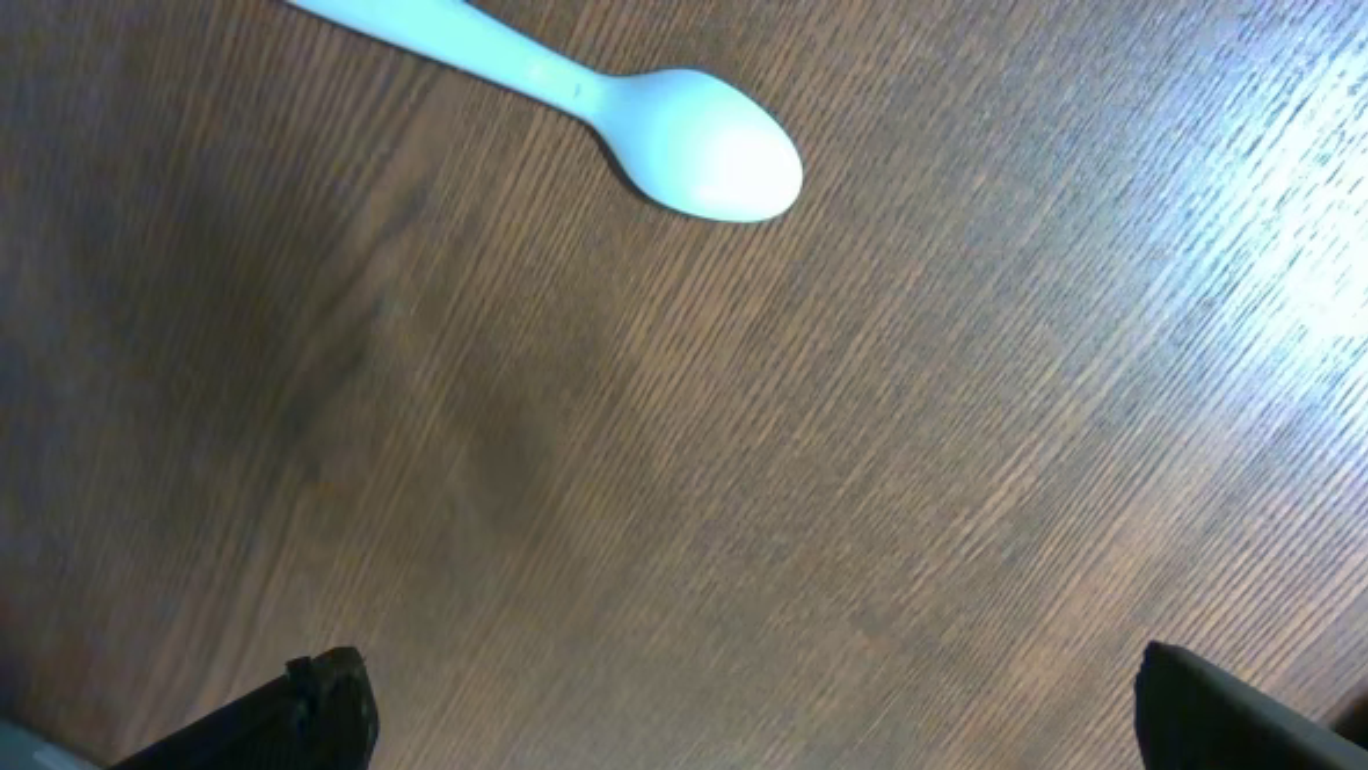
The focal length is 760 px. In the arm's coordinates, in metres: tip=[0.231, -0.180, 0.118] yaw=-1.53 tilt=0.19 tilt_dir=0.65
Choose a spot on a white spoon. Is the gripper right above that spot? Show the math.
White spoon: pixel (703, 149)
Going straight down, the gripper lands at: (786, 419)
Offset right in the image ~ -0.022 m
Offset up in the image ~ 0.073 m
Image right, in the arm's axes = (cos(yaw), sin(yaw)) = (cos(-1.53), sin(-1.53)) = (0.041, -0.999)
Image up, in the arm's axes = (-sin(yaw), cos(yaw)) = (0.999, 0.041)
Move = offset right * image right + offset up * image up = -0.022 * (0.041, -0.999) + 0.073 * (0.999, 0.041) = (0.072, 0.025) m
Target = tip + move = (0.231, -0.180) + (0.072, 0.025) = (0.303, -0.155) m
Length of the move = sqrt(0.072**2 + 0.025**2) = 0.076 m
Lined up (within 0.02 m)? 0.076 >= 0.02, so no
